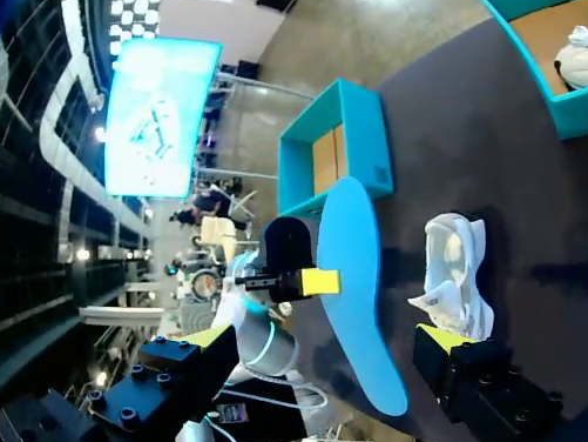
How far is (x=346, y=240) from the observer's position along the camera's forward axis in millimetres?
222

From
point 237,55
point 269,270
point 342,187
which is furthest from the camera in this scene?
point 237,55

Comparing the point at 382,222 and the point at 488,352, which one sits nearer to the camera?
the point at 488,352

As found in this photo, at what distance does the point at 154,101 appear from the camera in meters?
1.19

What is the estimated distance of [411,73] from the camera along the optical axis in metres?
0.50

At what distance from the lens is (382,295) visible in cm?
57.2

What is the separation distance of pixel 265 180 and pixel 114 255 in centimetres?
493.6

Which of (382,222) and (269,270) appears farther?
(382,222)

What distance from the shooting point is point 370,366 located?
8.00 inches

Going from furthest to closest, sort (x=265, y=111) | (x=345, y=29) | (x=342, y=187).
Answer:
(x=265, y=111) > (x=345, y=29) > (x=342, y=187)

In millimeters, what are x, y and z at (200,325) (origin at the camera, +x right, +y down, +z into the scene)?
(-1268, 1320, 2877)

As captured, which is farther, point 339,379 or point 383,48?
point 383,48

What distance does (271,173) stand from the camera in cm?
361.7

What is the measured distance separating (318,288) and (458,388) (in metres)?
0.18

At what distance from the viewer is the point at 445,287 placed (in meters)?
0.29

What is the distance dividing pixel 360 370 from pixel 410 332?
0.34 m

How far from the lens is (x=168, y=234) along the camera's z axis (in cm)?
591.5

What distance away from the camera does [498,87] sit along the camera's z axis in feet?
0.99

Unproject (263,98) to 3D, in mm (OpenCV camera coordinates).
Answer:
(-646, -2372, 4366)

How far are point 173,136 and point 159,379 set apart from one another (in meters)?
1.60

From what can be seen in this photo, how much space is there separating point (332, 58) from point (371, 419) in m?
3.55

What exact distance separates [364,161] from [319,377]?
785 millimetres

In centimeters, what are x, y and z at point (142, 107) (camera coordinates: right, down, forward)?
(-93.1, -68.7, 117.5)
